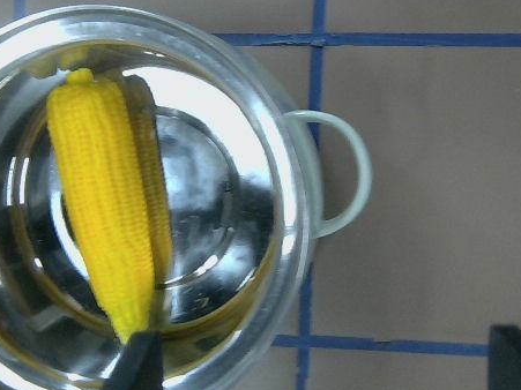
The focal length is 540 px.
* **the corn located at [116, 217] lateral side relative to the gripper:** left
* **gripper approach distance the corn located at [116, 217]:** 18.2cm
